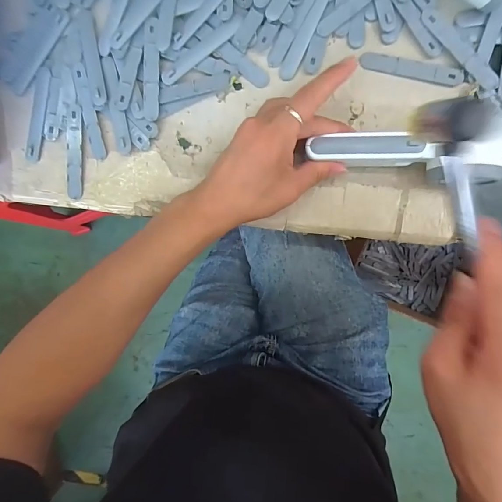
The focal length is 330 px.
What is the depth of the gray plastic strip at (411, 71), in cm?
31.8
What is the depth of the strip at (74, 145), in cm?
34.0
